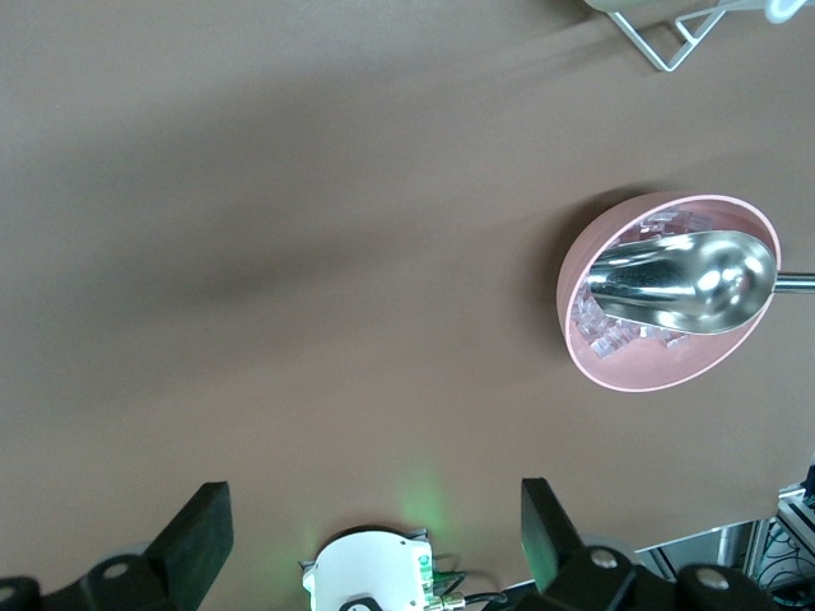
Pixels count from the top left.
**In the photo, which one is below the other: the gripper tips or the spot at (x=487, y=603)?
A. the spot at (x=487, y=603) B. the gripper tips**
A.

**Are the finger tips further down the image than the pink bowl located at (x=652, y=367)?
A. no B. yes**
B.

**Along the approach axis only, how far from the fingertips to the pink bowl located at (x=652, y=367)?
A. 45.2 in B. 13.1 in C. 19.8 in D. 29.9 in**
B.

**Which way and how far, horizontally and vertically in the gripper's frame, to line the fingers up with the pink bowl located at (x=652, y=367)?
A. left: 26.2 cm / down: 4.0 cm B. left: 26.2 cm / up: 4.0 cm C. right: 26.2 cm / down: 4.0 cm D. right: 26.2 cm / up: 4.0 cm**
C.

